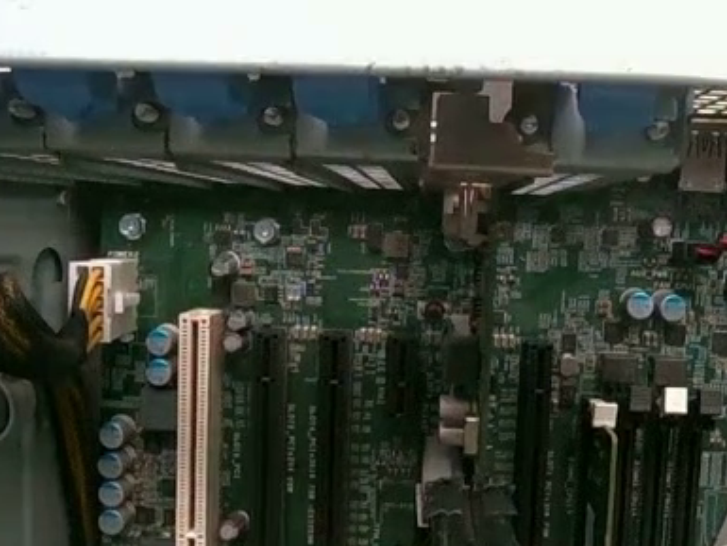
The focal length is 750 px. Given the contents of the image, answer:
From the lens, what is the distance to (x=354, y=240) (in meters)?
0.230

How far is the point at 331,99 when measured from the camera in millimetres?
109

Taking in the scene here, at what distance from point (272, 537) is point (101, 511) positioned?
0.055m

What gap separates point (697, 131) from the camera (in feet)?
0.651

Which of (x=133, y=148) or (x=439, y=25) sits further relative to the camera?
(x=133, y=148)

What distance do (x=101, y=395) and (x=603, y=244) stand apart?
16.3 centimetres

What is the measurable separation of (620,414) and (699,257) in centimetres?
5.1

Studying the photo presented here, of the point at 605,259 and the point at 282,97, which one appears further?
the point at 605,259

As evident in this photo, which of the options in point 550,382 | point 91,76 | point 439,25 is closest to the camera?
point 439,25

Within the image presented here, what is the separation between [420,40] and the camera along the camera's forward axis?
0.076 meters

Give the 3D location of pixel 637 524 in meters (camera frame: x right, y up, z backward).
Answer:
(0.085, -0.078, -0.224)

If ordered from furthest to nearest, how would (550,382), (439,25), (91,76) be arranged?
1. (550,382)
2. (91,76)
3. (439,25)

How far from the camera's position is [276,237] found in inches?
9.10

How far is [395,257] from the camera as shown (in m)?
0.228

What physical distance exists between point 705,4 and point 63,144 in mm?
99

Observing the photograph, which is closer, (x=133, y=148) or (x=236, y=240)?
(x=133, y=148)

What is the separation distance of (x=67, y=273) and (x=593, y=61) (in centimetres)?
19.3

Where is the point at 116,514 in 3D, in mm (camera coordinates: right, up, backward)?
(-76, -74, -235)

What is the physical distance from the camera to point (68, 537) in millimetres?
240

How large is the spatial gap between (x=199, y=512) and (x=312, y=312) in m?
0.068

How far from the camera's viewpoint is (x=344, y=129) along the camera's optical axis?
0.119 m

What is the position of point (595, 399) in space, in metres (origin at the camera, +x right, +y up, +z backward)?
(0.070, -0.038, -0.220)

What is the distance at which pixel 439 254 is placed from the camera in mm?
227
